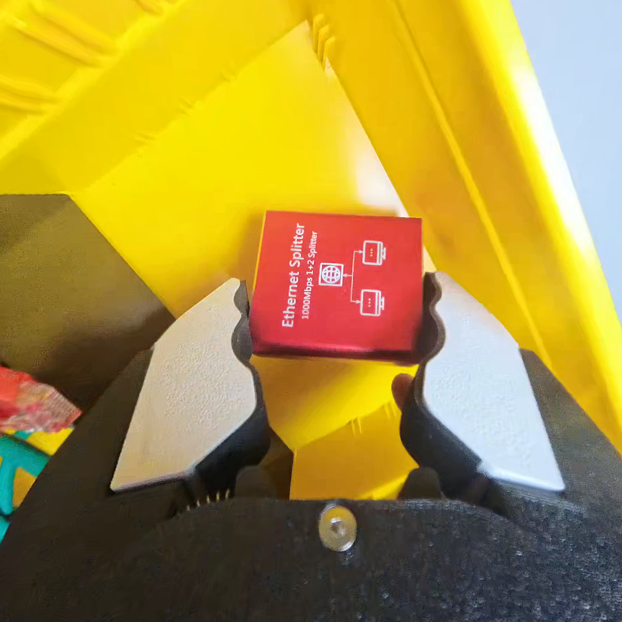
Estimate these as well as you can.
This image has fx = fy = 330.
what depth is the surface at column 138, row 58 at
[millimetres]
103

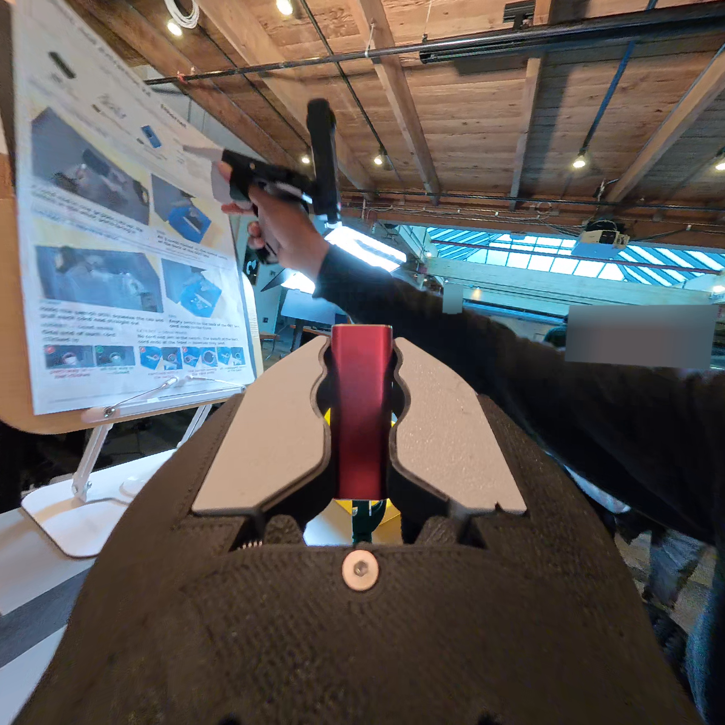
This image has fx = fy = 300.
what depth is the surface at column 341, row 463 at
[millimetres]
113

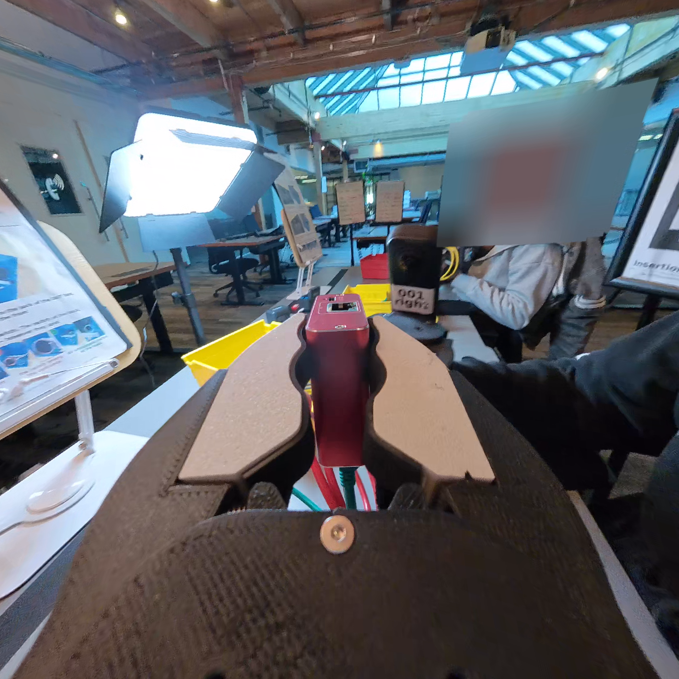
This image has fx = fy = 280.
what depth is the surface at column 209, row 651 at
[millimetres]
38

